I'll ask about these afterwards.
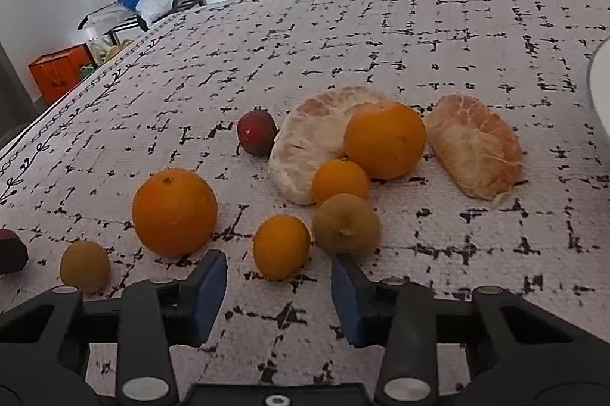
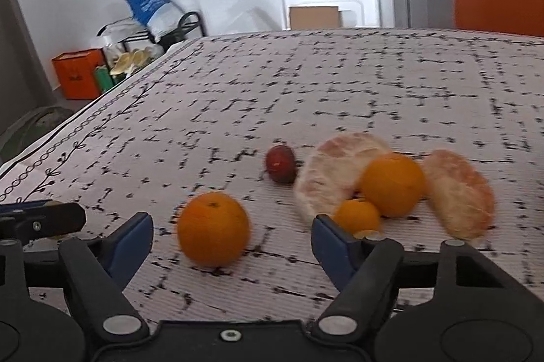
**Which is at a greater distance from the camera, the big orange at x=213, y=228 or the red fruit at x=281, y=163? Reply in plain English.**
It's the red fruit.

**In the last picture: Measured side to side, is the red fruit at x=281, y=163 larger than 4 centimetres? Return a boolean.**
false

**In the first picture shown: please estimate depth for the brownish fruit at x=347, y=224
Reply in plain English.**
16.5 centimetres.

